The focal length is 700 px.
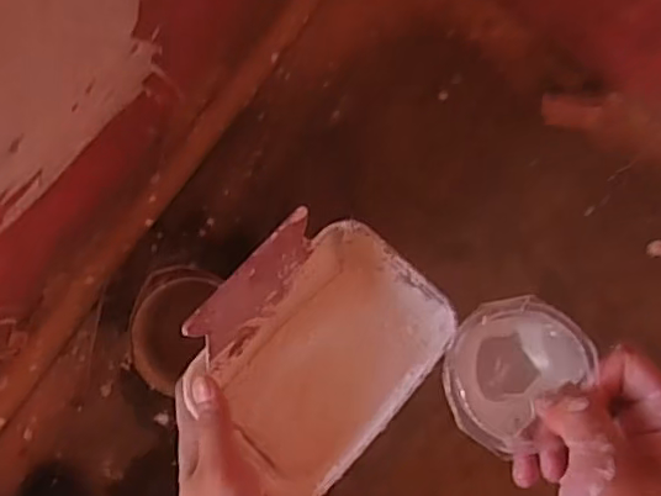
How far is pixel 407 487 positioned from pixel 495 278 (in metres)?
0.396

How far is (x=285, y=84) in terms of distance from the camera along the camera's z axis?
1.256 m

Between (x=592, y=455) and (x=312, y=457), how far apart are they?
0.684 feet

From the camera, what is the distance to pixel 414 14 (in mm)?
1246

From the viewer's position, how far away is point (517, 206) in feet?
4.072

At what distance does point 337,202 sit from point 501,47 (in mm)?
436

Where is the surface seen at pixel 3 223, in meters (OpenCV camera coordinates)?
(-0.419, -0.031, 0.893)

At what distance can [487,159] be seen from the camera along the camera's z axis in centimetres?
124.8

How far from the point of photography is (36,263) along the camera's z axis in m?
1.112

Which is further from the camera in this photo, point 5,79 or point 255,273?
point 5,79

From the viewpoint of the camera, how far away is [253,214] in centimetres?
126.9

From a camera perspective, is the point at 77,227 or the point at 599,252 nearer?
the point at 77,227

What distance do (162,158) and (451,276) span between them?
1.814 feet

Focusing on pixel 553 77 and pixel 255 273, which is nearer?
pixel 255 273

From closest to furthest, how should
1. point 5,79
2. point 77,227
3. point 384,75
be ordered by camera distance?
point 5,79, point 77,227, point 384,75

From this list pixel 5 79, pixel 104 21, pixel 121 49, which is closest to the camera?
pixel 5 79

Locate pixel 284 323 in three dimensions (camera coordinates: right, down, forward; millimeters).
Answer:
(-33, 54, 499)

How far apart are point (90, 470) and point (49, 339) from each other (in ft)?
0.767

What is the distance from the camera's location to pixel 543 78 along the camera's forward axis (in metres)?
1.302

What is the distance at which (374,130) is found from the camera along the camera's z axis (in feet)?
4.188

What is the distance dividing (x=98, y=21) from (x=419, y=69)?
0.635 m

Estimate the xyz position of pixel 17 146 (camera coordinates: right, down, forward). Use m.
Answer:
(-0.360, -0.117, 0.804)

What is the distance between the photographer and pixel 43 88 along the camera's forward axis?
776 mm
